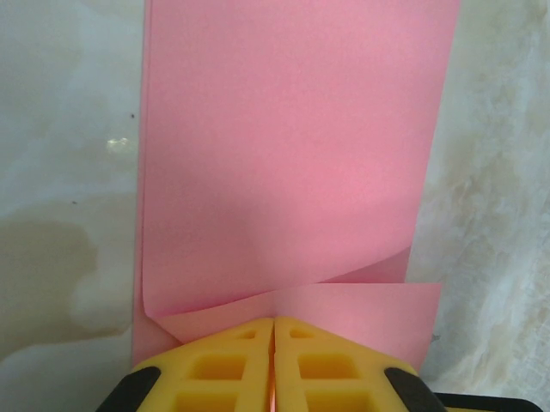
Query: Which way, and how far, should the hand shift sideways to be centered on the pink sheet seen at (289, 115) in mm?
Result: 4 mm to the right
Query: Determine, in the wrist camera frame, whether the TCP must shift up or down to point straight at the pink sheet seen at (289, 115).
Result: up
Query: Report the depth value at the pink sheet seen at (289, 115). Measure in mm.
Result: 82 mm
